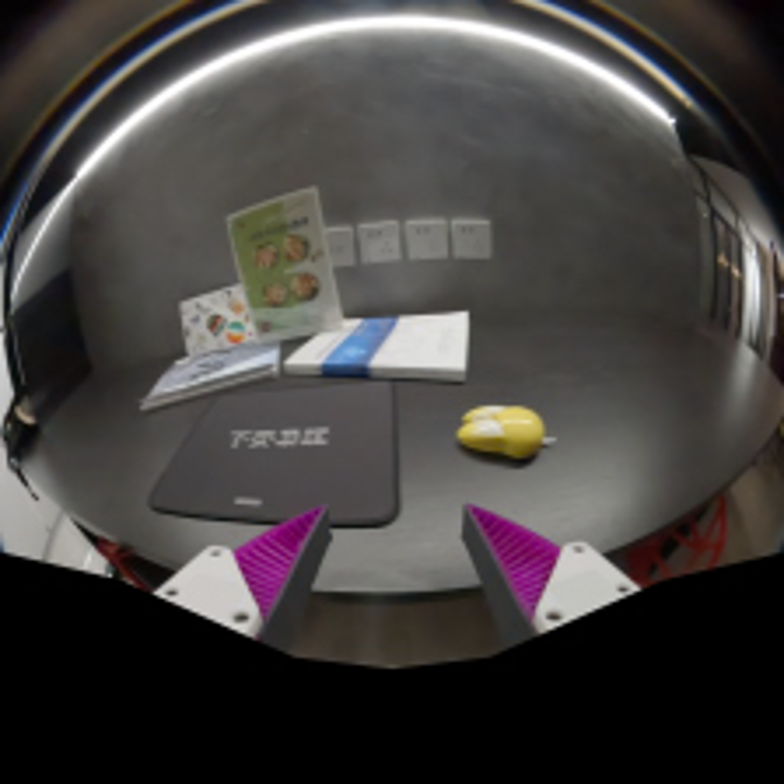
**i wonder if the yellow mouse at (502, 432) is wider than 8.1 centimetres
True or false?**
false

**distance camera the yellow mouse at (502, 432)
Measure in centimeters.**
29.2 centimetres

